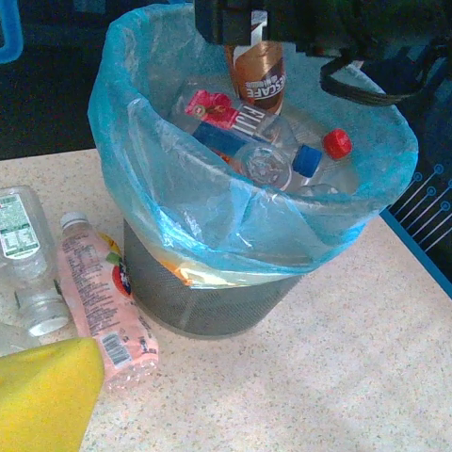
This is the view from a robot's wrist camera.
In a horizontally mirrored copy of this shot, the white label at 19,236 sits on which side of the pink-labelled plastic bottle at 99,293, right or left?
right
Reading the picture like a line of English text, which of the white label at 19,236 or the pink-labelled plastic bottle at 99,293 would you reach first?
the white label
